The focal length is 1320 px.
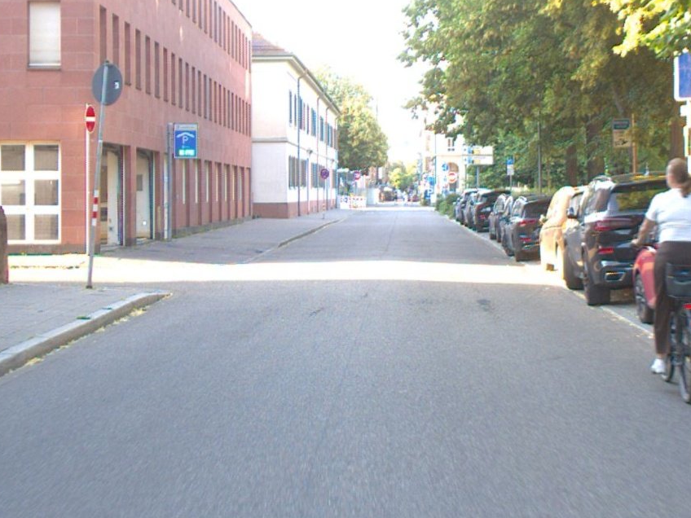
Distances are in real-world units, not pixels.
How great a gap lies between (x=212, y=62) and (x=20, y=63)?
20661 mm

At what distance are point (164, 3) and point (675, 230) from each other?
101 feet

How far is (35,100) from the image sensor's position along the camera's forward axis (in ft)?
97.6

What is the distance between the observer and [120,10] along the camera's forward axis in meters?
32.5

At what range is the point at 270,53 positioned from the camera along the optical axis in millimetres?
69986

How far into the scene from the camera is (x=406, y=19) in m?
47.7

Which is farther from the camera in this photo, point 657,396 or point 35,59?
point 35,59

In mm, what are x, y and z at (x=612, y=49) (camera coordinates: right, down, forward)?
(7128, -5339, 34750)

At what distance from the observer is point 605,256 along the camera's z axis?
58.8 ft

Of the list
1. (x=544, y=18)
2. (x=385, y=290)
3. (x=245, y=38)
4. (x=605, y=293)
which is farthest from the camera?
(x=245, y=38)

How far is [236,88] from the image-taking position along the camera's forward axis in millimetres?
58391

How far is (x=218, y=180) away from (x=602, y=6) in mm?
25867

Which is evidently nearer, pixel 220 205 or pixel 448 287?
pixel 448 287

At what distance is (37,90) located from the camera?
2974 cm

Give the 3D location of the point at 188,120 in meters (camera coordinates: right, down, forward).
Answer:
(-5.25, -4.42, 44.09)

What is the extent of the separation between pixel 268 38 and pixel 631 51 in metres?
42.4

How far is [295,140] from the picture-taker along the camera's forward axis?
2944 inches

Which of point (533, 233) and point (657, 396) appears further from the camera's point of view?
point (533, 233)

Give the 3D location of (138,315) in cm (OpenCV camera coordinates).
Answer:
(-274, 70, 1753)

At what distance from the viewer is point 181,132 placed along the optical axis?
128ft

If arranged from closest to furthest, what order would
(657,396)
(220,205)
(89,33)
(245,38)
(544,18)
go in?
(657,396), (89,33), (544,18), (220,205), (245,38)

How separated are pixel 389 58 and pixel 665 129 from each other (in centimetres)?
1471

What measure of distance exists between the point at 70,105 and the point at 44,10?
2184mm
